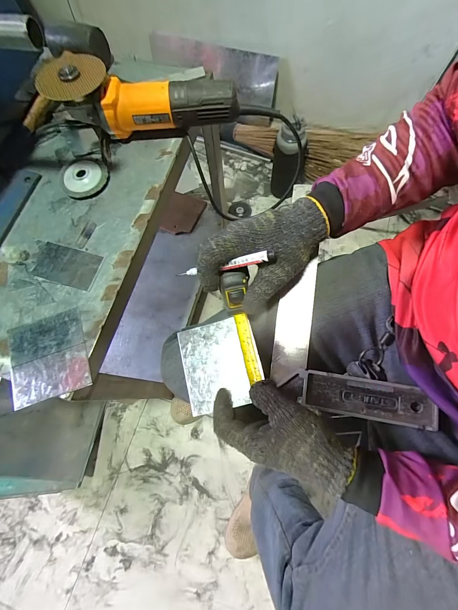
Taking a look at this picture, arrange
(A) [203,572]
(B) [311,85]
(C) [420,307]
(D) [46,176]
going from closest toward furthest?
(C) [420,307] < (D) [46,176] < (A) [203,572] < (B) [311,85]

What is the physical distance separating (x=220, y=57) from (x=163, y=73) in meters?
0.725

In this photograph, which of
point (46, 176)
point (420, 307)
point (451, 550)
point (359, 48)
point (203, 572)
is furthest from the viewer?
point (359, 48)

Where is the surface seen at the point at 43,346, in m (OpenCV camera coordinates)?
(-0.245, 0.055, 0.367)

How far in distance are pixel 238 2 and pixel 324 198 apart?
1120 mm

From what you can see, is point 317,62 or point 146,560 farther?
point 317,62

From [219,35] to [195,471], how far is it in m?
1.602

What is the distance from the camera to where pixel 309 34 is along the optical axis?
2.894ft

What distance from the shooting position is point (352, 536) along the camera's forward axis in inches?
13.30

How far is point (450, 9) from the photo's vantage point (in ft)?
2.372

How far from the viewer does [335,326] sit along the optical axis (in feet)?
1.156

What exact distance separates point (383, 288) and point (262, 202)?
80.2 centimetres

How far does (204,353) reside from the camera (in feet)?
1.203

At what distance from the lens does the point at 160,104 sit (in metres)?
0.418

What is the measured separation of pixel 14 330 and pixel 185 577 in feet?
2.502

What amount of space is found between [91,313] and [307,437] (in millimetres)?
310

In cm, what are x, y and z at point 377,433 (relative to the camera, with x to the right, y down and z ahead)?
(19.3, 16.9, 36.3)

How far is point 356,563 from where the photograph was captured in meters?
0.319

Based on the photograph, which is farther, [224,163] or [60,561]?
[224,163]

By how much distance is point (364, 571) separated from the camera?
0.310 meters

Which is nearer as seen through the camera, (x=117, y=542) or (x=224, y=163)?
(x=117, y=542)

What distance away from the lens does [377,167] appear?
0.306 meters

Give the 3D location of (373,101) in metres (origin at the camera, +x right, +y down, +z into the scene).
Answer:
(0.507, -0.714, 0.975)
